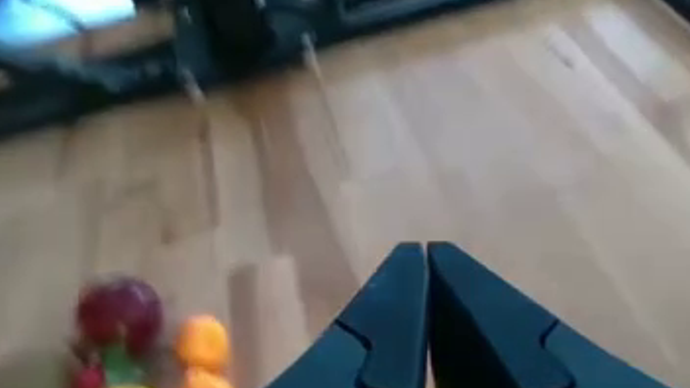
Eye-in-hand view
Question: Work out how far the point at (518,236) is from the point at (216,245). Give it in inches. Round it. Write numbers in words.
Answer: eight inches

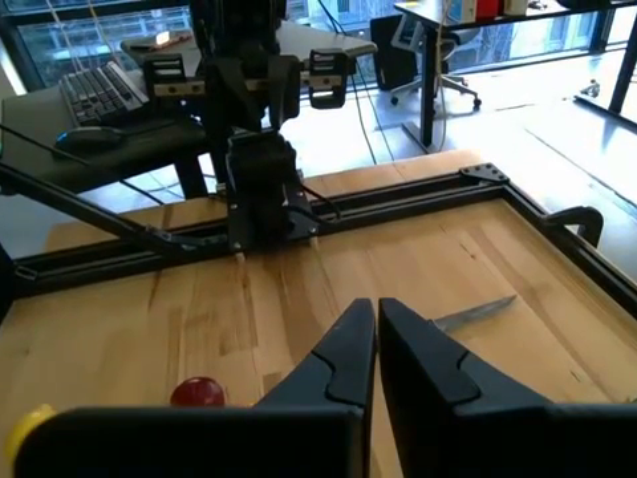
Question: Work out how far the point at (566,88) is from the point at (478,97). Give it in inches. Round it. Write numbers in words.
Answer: twenty-eight inches

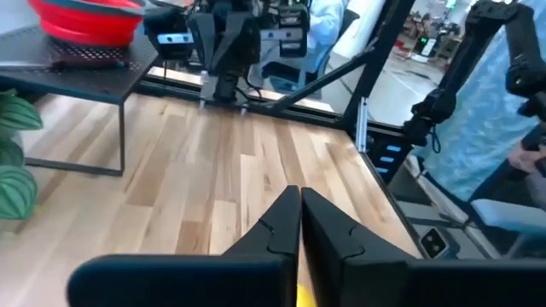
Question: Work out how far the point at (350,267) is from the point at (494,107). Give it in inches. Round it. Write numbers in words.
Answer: one hundred one inches

